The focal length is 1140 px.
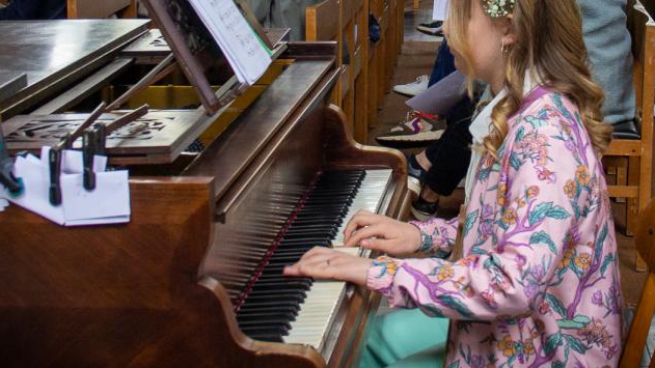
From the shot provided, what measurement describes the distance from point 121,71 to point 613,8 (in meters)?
2.10

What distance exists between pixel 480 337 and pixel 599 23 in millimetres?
2327

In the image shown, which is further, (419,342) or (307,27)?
(307,27)

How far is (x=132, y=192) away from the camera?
1.73 meters

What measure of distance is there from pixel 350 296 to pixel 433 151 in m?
2.81

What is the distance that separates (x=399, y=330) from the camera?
2501 mm

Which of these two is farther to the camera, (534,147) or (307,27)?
(307,27)

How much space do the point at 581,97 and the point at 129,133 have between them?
832mm

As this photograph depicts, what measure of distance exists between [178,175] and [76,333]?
13.9 inches

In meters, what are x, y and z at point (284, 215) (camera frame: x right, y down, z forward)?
(-0.09, 0.07, 2.48)

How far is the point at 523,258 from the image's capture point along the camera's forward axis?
6.29 feet

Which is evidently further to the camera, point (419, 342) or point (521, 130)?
point (419, 342)

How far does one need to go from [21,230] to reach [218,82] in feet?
4.04

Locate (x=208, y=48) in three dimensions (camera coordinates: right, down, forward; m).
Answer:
(-0.24, -0.27, 2.24)

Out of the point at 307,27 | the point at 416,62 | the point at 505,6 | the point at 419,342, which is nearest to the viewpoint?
the point at 505,6

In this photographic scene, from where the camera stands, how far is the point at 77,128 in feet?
6.36

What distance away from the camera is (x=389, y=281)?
6.62 ft

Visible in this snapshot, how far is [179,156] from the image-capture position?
6.79 feet

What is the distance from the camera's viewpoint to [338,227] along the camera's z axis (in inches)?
98.8

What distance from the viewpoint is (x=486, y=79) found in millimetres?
2238

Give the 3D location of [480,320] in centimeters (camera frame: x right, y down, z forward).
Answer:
(27, 24, 206)

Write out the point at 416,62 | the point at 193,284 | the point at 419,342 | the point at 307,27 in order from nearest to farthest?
the point at 193,284 < the point at 419,342 < the point at 307,27 < the point at 416,62

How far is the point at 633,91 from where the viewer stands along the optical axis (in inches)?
173
